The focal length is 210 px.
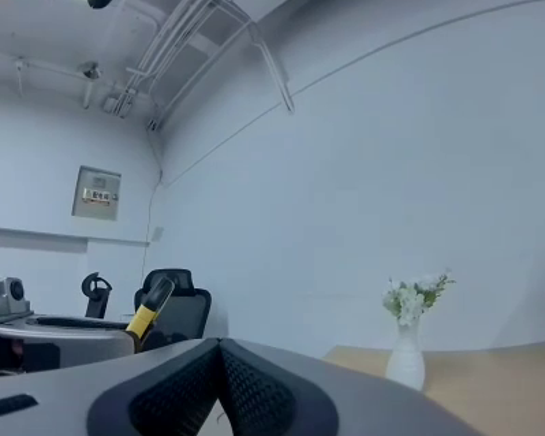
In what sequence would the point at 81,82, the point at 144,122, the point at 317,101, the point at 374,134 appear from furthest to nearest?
1. the point at 144,122
2. the point at 81,82
3. the point at 317,101
4. the point at 374,134

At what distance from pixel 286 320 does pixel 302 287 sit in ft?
0.678

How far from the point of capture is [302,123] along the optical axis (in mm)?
1185

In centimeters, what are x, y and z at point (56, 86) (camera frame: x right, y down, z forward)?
(-226.1, -161.5, 132.2)

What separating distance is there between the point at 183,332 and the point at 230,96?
73.91 inches

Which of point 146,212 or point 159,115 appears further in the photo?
point 159,115

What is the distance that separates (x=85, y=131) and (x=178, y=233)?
63.87 inches

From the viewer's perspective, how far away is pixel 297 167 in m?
1.163

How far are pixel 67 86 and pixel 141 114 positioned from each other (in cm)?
96.3

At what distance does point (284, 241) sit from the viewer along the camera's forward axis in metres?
1.135

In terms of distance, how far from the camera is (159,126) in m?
2.360

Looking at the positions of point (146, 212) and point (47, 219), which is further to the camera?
point (146, 212)

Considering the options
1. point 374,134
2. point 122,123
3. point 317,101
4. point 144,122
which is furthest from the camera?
point 144,122

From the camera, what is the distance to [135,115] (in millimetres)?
2122

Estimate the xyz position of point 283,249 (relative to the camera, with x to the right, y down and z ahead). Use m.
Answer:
(0.062, 0.170, 1.128)

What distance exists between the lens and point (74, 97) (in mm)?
1549

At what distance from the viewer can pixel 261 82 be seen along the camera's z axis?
144.5cm

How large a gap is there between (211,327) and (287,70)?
1.929 metres

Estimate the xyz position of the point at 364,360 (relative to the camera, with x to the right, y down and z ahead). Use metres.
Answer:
(0.367, 0.509, 0.661)

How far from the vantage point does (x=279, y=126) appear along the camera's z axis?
1286mm

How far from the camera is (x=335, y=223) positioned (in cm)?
98.7

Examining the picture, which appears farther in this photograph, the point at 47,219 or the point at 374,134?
the point at 47,219

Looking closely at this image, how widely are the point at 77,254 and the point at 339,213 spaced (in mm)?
2277
